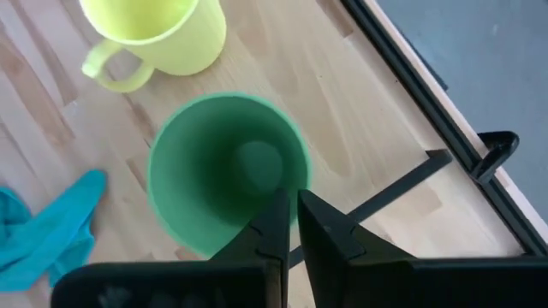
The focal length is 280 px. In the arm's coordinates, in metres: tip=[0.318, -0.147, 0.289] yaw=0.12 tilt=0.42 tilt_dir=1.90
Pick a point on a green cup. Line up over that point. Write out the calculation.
Green cup: pixel (229, 154)
Where the gripper would land: (299, 178)
Error right in the image ~ -0.055 m
Error up in the image ~ 0.025 m
Image right, in the arm's axes = (cos(yaw), sin(yaw)) = (cos(0.12), sin(0.12)) = (0.993, 0.120)
Image up, in the arm's axes = (-sin(yaw), cos(yaw)) = (-0.120, 0.993)
Move = error right * image right + error up * image up = -0.055 * (0.993, 0.120) + 0.025 * (-0.120, 0.993) = (-0.058, 0.018) m
New position = tip + move = (0.318, -0.147) + (-0.058, 0.018) = (0.260, -0.129) m
Length of the move = sqrt((-0.058)**2 + 0.018**2) = 0.061 m
Already lined up (within 0.02 m)? 0.061 >= 0.02, so no
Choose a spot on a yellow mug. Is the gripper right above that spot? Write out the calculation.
Yellow mug: pixel (169, 42)
Where the gripper would land: (299, 178)
Error right in the image ~ -0.088 m
Error up in the image ~ 0.099 m
Image right, in the arm's axes = (cos(yaw), sin(yaw)) = (cos(0.12), sin(0.12)) = (0.993, 0.120)
Image up, in the arm's axes = (-sin(yaw), cos(yaw)) = (-0.120, 0.993)
Move = error right * image right + error up * image up = -0.088 * (0.993, 0.120) + 0.099 * (-0.120, 0.993) = (-0.099, 0.088) m
New position = tip + move = (0.318, -0.147) + (-0.099, 0.088) = (0.219, -0.059) m
Length of the move = sqrt((-0.099)**2 + 0.088**2) = 0.132 m
Lined up (within 0.02 m)? 0.132 >= 0.02, so no
